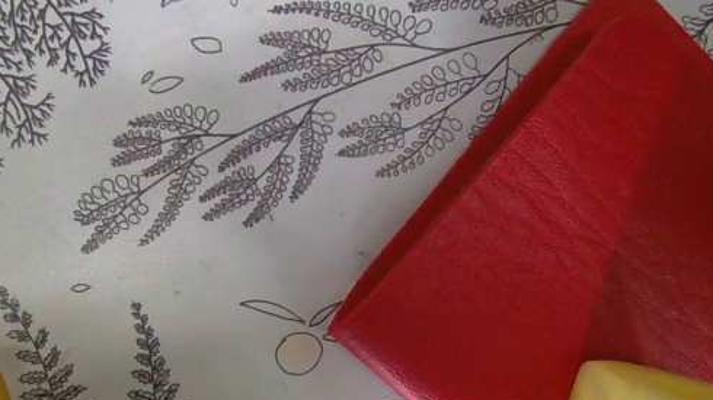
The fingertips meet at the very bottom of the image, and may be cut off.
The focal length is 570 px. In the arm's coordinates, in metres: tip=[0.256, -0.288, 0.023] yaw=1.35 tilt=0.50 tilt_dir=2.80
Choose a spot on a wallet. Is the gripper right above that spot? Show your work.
Wallet: at (568, 246)
Where the gripper would land: (288, 378)
Gap right in the image ≈ 0.044 m
Gap up in the image ≈ 0.024 m
Image right, in the arm's axes = (cos(yaw), sin(yaw)) = (cos(1.35), sin(1.35)) = (0.219, 0.976)
Image up, in the arm's axes = (-sin(yaw), cos(yaw)) = (-0.976, 0.219)
Move = gap right × image right + gap up × image up = 0.044 × (0.219, 0.976) + 0.024 × (-0.976, 0.219) = (-0.014, 0.048) m
Goal = tip + move = (0.256, -0.288) + (-0.014, 0.048) = (0.242, -0.240) m
Length of the move = √((-0.014)² + 0.048²) = 0.050 m
Lined up (within 0.02 m)? 0.050 ≥ 0.02, so no
